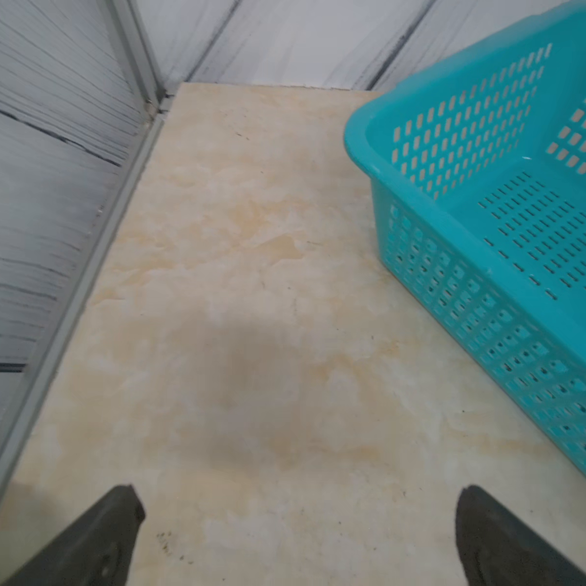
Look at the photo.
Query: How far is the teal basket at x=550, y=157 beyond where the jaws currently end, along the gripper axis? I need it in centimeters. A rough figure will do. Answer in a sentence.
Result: In the gripper's forward direction, the gap from the tips to the teal basket at x=550, y=157 measures 27 cm.
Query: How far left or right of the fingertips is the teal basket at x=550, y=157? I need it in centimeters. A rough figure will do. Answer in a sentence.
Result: Lining my fingers up with the teal basket at x=550, y=157 takes a sideways move of 24 cm to the right.
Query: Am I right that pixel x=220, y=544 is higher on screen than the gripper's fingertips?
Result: No.
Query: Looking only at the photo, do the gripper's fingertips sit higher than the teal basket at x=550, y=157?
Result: No.
